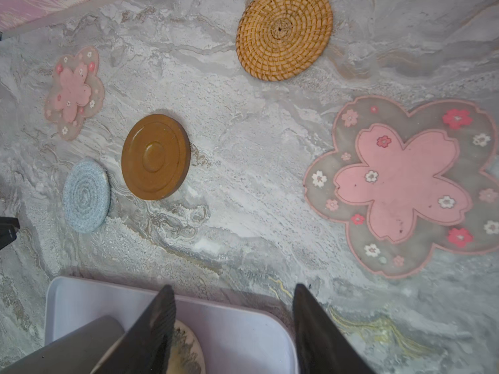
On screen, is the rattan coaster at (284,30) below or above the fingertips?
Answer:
Above.
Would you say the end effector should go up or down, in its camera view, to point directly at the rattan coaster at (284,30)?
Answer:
Up.
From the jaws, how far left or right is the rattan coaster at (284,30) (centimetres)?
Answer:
Right 6.2 centimeters.
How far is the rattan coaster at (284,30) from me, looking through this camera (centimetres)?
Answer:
25.1 centimeters.
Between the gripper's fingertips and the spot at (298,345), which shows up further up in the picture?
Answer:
The gripper's fingertips.
